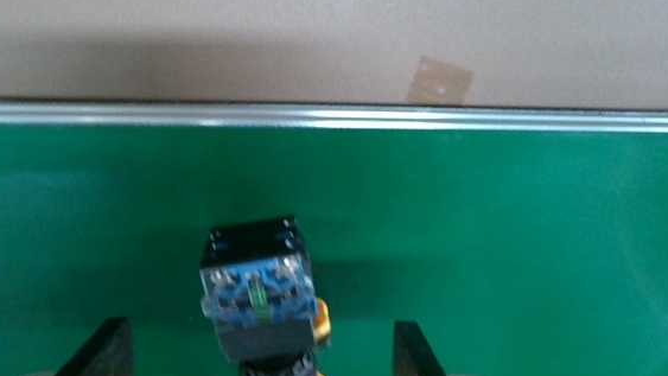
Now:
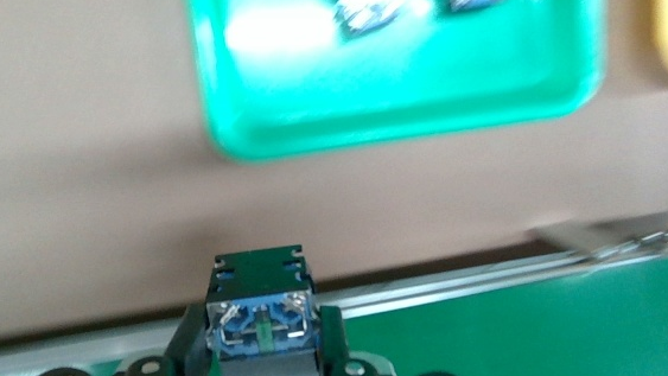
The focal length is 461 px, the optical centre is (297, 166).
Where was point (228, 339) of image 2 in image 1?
moved
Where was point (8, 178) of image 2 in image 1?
out of view
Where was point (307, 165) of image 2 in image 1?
out of view
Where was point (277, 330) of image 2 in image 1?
moved
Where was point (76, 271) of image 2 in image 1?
[157, 13]
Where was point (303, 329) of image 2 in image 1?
moved
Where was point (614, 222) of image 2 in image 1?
out of view
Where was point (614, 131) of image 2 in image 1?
out of view
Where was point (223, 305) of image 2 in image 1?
moved
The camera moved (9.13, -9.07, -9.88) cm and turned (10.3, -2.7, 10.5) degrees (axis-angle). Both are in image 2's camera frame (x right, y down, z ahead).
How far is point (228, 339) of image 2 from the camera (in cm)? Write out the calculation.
In image 1: it moved, so can't triangulate
Depth ≈ 14.0 cm
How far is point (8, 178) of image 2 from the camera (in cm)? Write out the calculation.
In image 1: out of view, so can't triangulate
Depth ≈ 29.8 cm
